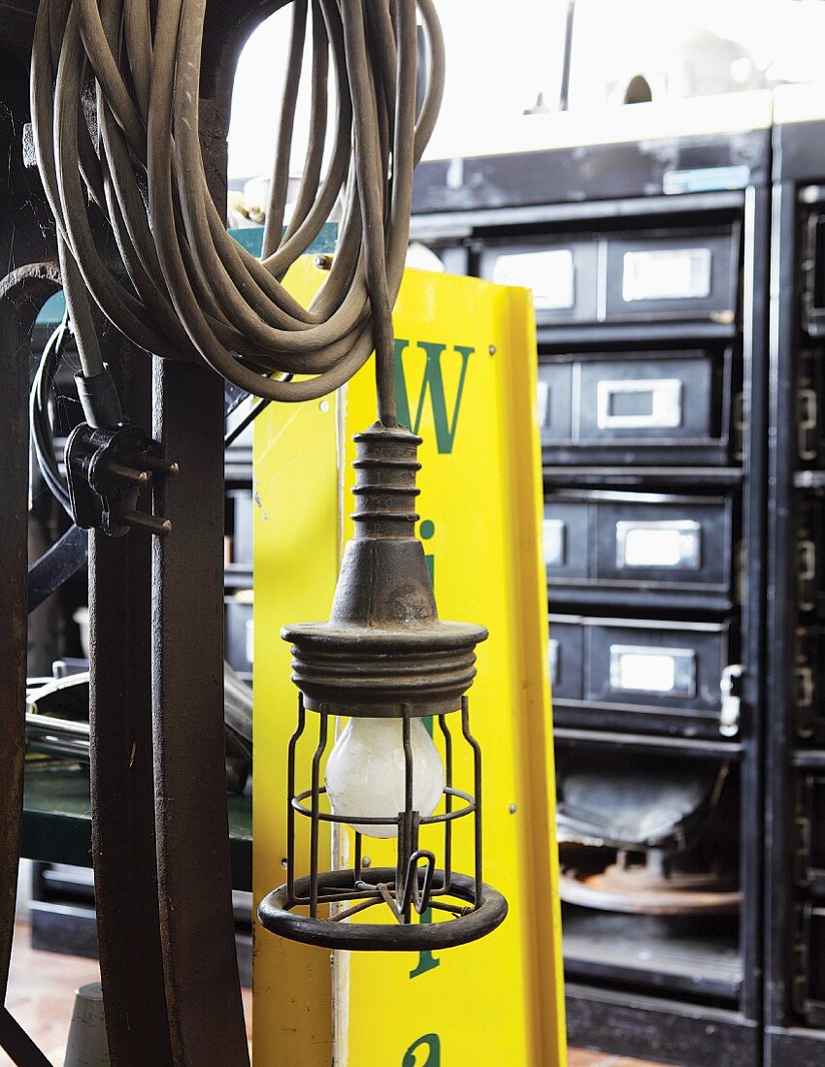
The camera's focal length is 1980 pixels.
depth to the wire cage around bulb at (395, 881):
109.4 cm
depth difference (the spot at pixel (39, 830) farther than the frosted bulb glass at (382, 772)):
43.7 cm
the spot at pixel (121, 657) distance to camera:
120.5 cm
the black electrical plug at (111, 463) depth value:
110.6 cm
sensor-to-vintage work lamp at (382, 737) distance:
101.8 cm
